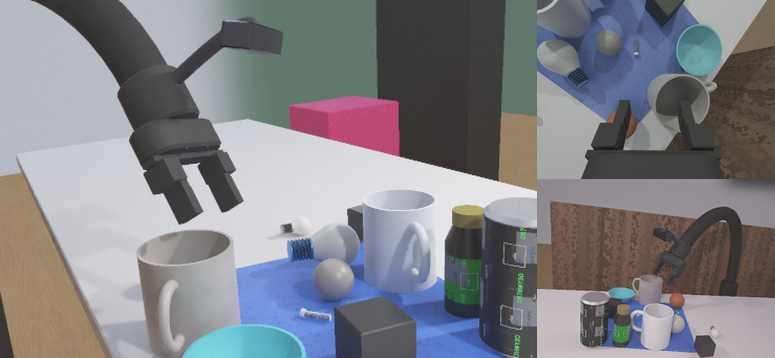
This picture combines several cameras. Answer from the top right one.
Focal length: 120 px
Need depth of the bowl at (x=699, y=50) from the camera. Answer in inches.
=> Roughly 10.3 in
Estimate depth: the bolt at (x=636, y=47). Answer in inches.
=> Roughly 9.2 in
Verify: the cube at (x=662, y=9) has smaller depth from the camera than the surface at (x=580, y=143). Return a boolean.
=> True
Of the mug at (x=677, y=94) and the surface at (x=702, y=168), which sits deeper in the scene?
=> The mug at (x=677, y=94)
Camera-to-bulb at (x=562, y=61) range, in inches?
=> Roughly 7.1 in
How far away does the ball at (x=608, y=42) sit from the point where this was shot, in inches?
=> Roughly 7.6 in
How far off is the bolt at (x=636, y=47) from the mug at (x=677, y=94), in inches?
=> Roughly 5.1 in
